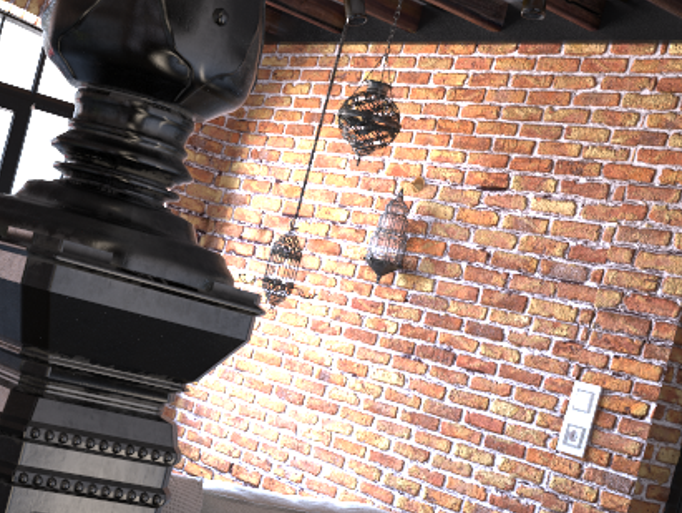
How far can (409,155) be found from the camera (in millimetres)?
6288

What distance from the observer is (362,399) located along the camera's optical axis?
615 centimetres

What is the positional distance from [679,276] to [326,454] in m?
1.85

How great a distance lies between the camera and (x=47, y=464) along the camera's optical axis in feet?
3.41

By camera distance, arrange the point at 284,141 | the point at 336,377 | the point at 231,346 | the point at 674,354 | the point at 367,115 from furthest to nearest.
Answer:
the point at 284,141 > the point at 336,377 > the point at 367,115 > the point at 674,354 > the point at 231,346

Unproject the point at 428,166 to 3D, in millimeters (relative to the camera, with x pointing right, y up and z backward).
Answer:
(363, 369, -6173)

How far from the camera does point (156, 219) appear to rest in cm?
108

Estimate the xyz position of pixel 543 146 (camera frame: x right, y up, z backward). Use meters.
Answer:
(0.77, 0.41, -5.70)

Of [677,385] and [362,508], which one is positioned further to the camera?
[362,508]

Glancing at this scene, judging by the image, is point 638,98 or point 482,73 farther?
point 482,73

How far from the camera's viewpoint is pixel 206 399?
6996mm

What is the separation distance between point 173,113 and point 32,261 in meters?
0.17

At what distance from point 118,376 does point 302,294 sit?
5548 millimetres

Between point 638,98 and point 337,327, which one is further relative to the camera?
point 337,327

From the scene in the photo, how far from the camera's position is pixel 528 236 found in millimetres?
5646

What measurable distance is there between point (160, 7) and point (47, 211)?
167mm

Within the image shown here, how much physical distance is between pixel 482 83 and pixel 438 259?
0.73 metres

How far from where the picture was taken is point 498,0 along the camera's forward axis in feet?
19.5

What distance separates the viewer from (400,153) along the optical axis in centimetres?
633

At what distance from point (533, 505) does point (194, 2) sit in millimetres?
4442

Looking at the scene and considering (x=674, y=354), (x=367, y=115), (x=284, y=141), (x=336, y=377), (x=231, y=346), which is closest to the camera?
(x=231, y=346)

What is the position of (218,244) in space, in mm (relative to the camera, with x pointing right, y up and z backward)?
(-604, 56, -7221)

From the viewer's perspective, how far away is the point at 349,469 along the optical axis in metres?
6.11
